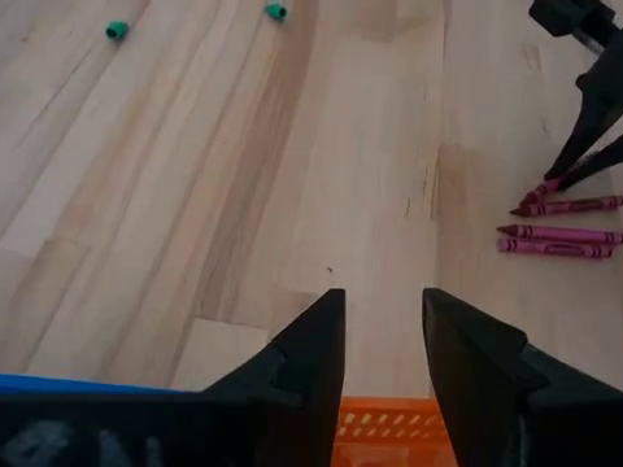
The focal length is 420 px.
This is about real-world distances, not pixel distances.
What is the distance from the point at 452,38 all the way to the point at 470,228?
205 millimetres

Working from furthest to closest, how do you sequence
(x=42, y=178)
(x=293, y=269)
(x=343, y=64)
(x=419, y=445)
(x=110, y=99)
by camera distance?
(x=343, y=64) > (x=110, y=99) > (x=42, y=178) > (x=293, y=269) > (x=419, y=445)

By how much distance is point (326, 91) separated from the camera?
1.091 feet

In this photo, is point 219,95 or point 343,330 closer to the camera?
point 343,330

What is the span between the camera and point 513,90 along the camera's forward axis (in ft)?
1.14

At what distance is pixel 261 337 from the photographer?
23.6cm

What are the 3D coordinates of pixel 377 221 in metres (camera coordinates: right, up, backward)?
(0.044, 0.008, -0.277)

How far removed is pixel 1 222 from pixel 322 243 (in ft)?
0.62

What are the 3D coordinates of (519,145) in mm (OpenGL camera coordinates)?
(164, 69, -317)

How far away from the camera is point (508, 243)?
0.891 feet

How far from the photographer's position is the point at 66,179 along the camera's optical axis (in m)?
0.28

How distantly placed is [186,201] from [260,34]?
17.5 cm

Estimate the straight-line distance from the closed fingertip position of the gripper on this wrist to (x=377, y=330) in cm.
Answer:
13.9

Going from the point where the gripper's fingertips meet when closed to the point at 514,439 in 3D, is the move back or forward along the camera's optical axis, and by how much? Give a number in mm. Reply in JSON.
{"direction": "back", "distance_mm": 50}

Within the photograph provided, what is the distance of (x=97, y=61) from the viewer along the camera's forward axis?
13.13 inches

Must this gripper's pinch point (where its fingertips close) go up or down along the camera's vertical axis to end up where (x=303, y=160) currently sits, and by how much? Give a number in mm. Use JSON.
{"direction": "up", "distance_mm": 72}

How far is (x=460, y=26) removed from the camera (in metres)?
0.39

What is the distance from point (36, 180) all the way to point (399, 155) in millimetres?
238

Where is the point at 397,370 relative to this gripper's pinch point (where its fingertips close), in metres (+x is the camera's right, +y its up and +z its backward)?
(0.027, -0.056, -0.122)

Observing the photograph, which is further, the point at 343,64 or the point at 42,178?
the point at 343,64

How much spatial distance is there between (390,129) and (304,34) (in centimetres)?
12.3

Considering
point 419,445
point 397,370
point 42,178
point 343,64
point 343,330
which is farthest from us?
point 343,64

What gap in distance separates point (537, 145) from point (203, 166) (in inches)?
10.03

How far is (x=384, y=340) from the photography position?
23.8 centimetres

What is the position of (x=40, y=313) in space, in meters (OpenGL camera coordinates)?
(-0.144, -0.043, -0.238)

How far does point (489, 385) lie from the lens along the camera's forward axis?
6.5 cm

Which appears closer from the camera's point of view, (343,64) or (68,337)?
(68,337)
